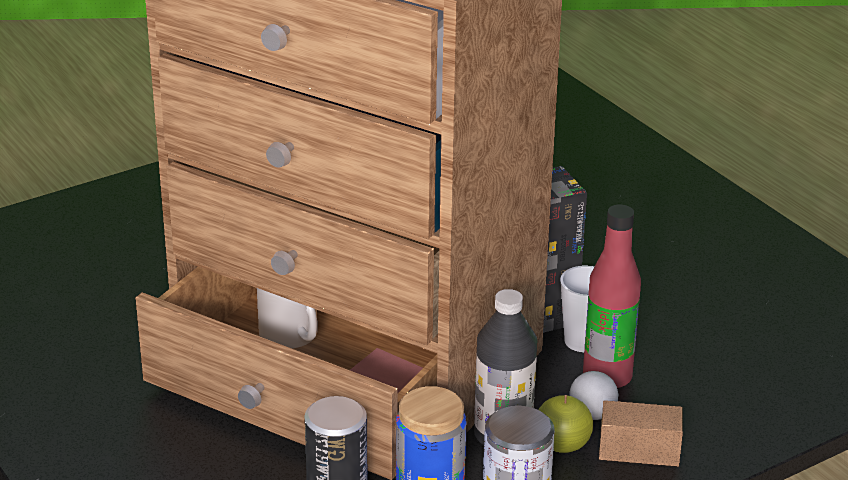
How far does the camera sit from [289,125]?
1895mm

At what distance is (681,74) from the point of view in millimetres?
4223

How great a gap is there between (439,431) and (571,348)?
379 mm

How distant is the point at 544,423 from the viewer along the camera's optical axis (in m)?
1.902

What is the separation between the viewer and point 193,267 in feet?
7.052

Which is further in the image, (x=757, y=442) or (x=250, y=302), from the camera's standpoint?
(x=250, y=302)

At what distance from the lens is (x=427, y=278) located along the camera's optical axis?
189.6 cm

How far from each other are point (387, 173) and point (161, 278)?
567 millimetres

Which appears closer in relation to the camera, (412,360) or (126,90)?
(412,360)

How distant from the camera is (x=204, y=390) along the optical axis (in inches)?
81.18

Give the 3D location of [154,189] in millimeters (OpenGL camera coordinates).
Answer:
(-378, 71, -2504)

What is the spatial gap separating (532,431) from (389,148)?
13.26 inches

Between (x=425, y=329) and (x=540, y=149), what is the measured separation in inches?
9.78

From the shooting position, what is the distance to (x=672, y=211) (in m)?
2.470

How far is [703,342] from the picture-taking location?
221.3 cm

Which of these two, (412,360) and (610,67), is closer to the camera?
(412,360)

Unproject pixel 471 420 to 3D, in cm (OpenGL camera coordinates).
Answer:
(5.5, -20.8, -206.3)
